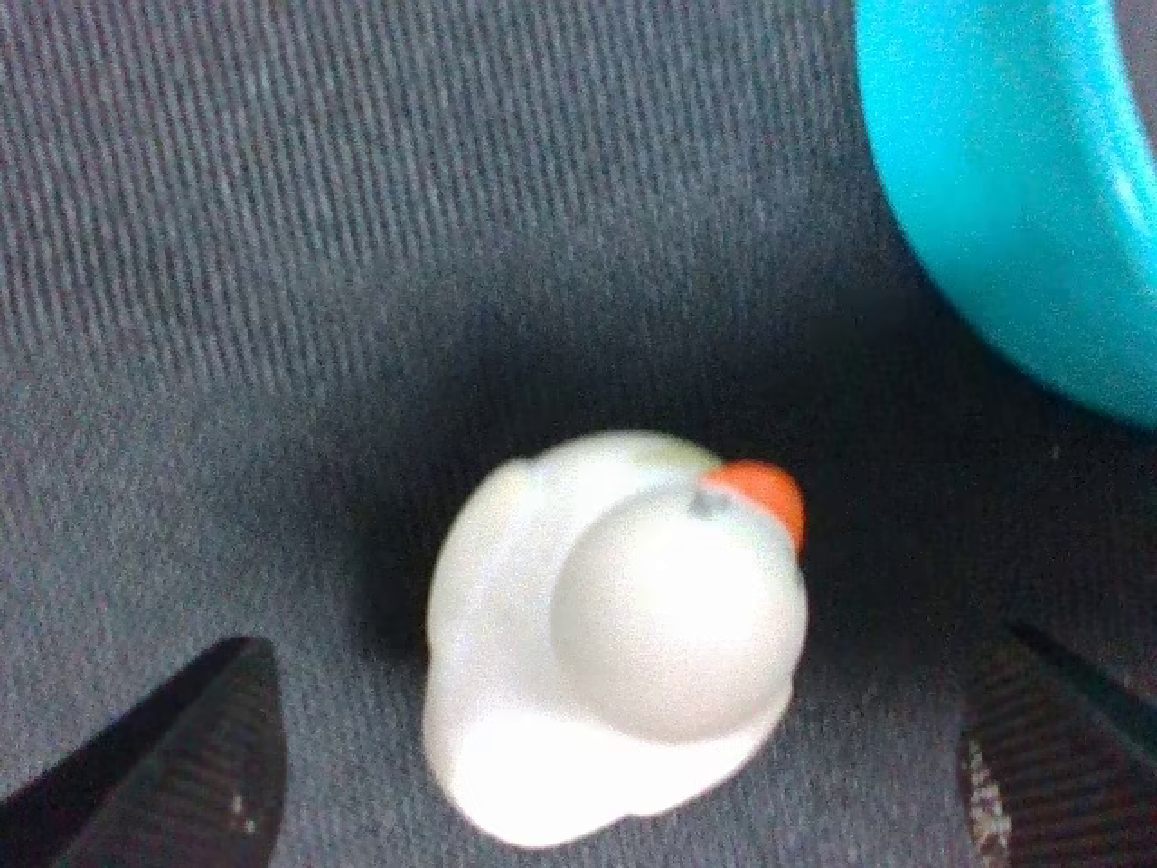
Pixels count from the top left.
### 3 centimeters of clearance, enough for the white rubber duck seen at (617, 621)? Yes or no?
no

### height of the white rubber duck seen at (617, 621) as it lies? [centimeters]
4 centimeters

